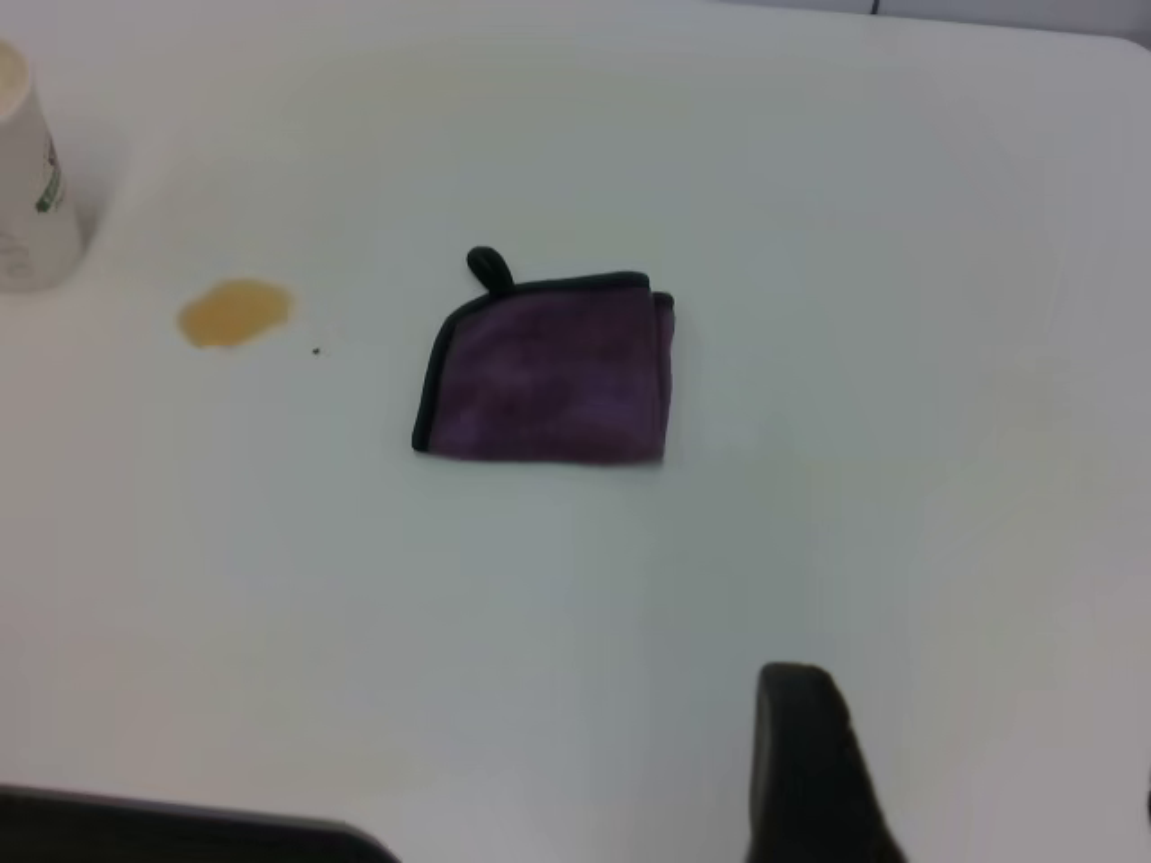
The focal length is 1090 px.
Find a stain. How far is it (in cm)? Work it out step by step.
Position in the image: (238, 310)
Edges: (186, 335), (283, 287)
Size in pixels = √((283 - 186)² + (335 - 287)²) = 108 px
Physical size ≈ 5.9 cm
Depth = focal length × physical size / size in pixels = 1090 × 5.9 / 108 = 59.5 cm
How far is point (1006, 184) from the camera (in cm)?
67.4
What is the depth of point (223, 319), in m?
0.612
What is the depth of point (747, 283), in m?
0.630
